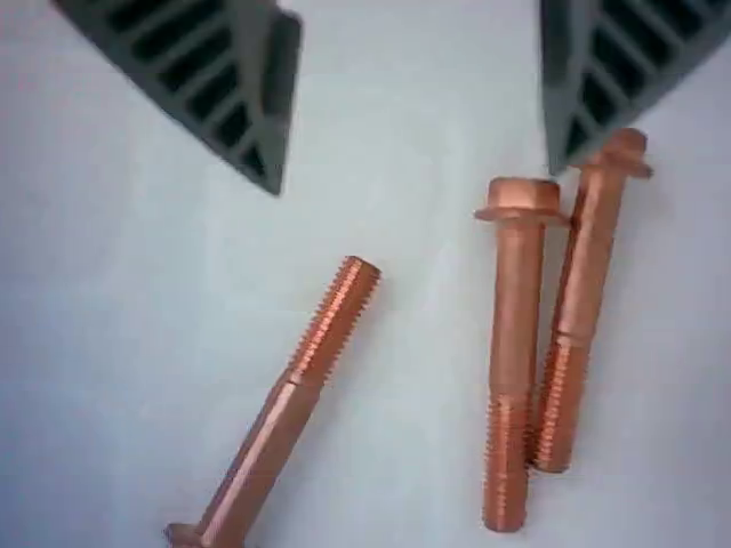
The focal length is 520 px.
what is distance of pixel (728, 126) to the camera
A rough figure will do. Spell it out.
Twenty centimetres.
